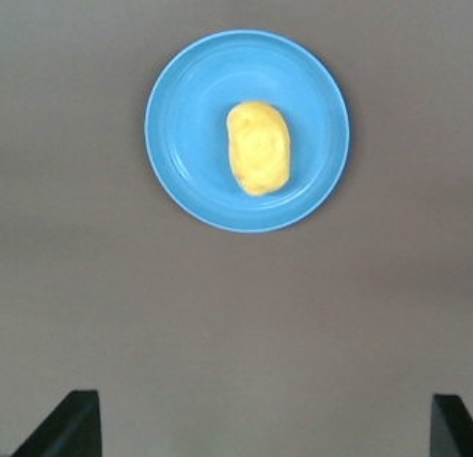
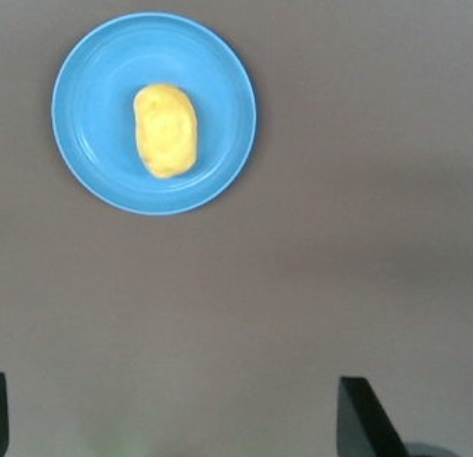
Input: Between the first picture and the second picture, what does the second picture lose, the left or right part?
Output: Left.
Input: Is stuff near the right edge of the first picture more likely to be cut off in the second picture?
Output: No.
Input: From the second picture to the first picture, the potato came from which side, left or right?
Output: Left.
